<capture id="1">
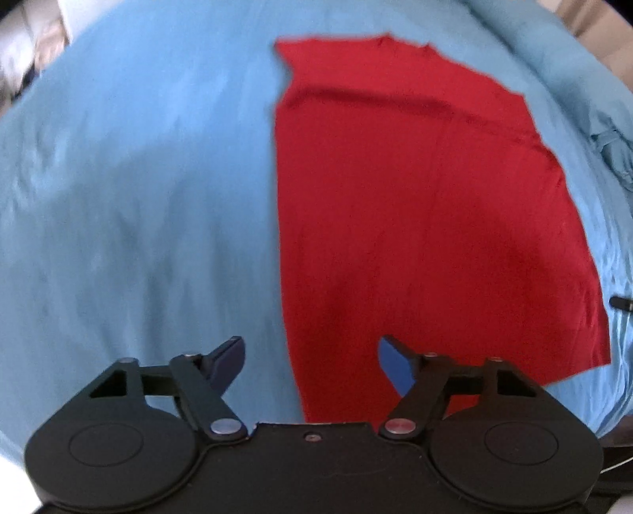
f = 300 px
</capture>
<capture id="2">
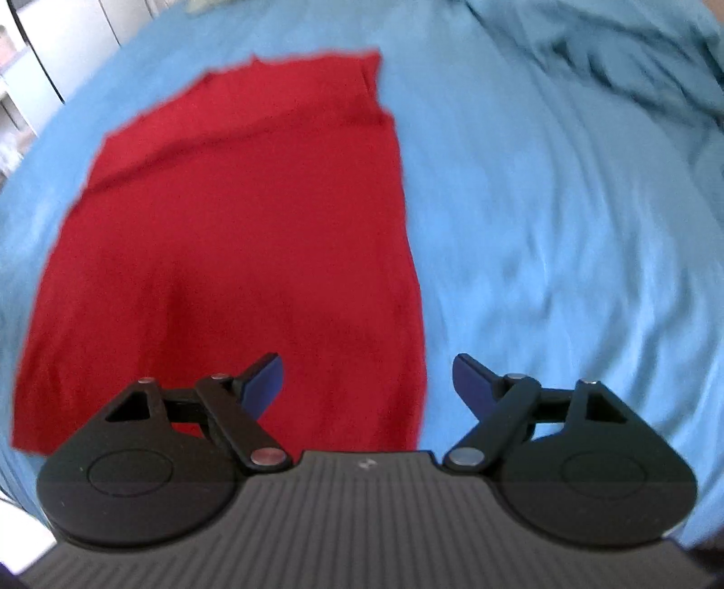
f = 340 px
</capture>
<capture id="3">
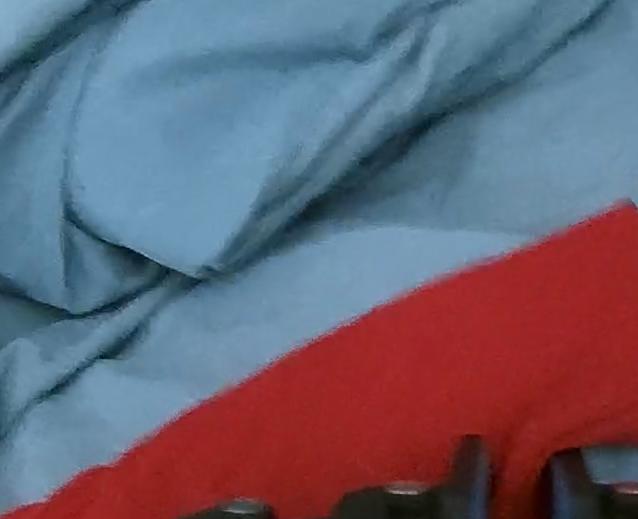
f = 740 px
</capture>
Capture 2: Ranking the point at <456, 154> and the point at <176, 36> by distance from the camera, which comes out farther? point at <176, 36>
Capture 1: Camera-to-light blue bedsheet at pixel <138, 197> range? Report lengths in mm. 201
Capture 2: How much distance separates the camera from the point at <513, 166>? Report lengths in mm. 293
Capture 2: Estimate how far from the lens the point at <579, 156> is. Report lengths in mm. 292
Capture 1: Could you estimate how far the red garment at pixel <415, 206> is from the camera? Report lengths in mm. 237
